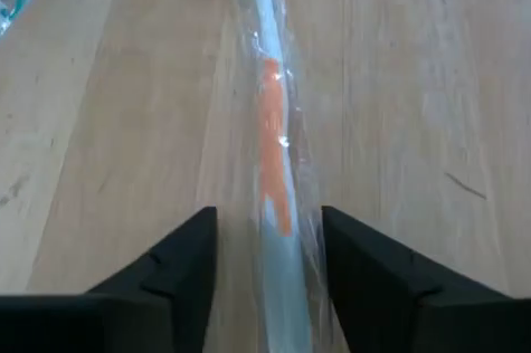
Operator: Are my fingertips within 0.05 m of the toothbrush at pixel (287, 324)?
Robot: Yes
